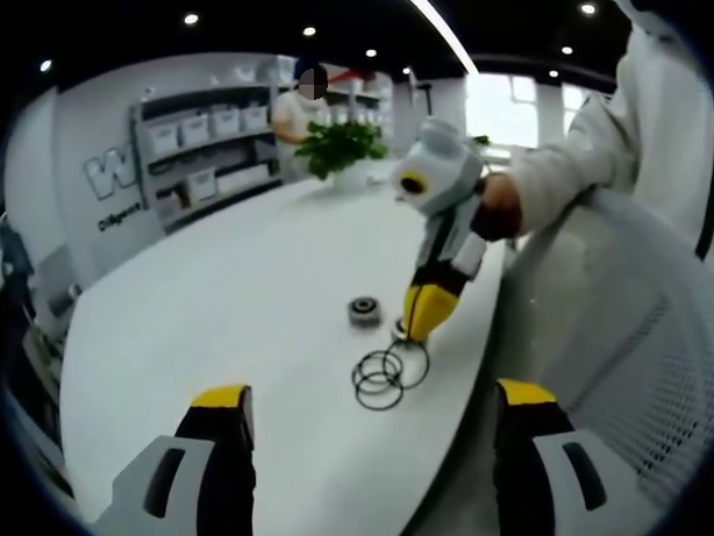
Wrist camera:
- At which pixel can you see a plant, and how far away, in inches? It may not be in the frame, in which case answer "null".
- column 338, row 144, 32.4 inches
